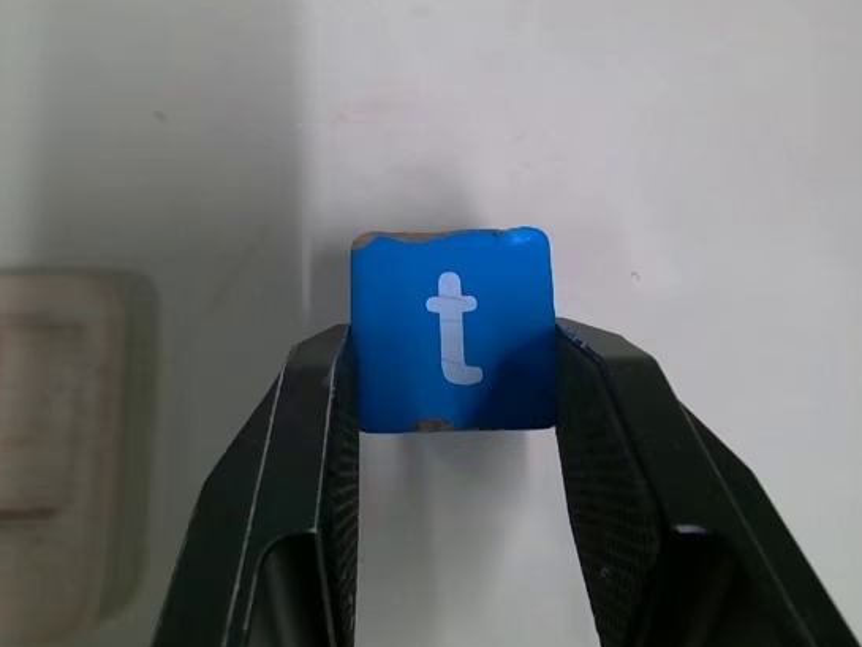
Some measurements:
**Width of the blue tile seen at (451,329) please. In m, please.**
0.031 metres

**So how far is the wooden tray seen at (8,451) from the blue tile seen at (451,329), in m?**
0.082 metres

